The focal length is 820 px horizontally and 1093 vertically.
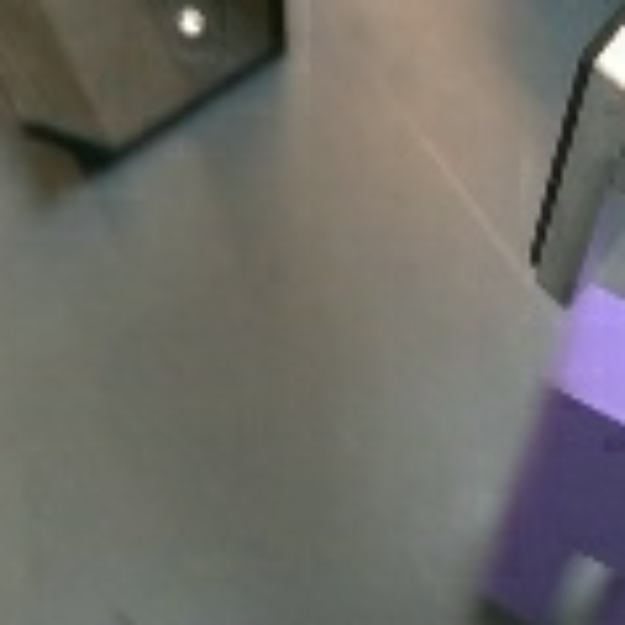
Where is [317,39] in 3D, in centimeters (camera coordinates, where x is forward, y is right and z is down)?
(33.1, 0.2, -8.4)

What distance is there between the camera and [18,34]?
303mm

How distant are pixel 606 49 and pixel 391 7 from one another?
23.6 cm

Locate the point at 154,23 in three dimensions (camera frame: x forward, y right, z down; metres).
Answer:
(0.328, -0.064, -0.088)

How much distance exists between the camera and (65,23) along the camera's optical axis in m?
0.33

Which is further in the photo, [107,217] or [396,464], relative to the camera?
[107,217]

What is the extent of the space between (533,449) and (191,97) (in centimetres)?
18.4

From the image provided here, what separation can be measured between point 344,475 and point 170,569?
5.6 cm

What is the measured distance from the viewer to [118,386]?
27.4cm

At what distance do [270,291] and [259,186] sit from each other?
3.4cm

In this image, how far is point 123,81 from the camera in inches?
12.44

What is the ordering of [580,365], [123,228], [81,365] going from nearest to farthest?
[580,365] < [81,365] < [123,228]

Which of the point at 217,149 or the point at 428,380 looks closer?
the point at 428,380

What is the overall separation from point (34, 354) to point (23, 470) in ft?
0.10

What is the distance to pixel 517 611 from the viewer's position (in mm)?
239

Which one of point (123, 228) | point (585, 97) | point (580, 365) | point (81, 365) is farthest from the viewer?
point (123, 228)

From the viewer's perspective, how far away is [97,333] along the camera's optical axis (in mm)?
282

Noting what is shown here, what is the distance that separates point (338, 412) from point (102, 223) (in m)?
0.10

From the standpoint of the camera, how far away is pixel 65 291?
11.35 inches

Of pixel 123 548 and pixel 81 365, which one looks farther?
pixel 81 365

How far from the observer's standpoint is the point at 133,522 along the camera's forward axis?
0.26 metres

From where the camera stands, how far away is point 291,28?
0.33m

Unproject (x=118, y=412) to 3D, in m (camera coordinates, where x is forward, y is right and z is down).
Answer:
(0.271, -0.063, 0.024)
